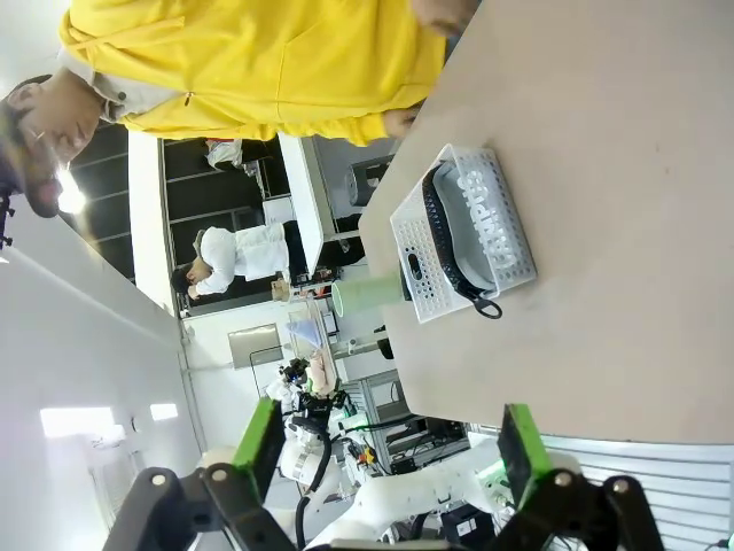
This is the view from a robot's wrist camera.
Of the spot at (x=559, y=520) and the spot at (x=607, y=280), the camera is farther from the spot at (x=607, y=280).
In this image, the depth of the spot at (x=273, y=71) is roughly 574 millimeters.
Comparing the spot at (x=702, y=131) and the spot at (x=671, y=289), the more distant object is the spot at (x=671, y=289).
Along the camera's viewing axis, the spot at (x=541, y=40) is 393 millimeters out.
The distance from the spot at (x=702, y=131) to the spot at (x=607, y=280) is 198 millimeters.
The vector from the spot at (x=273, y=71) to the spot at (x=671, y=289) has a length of 598 millimeters.
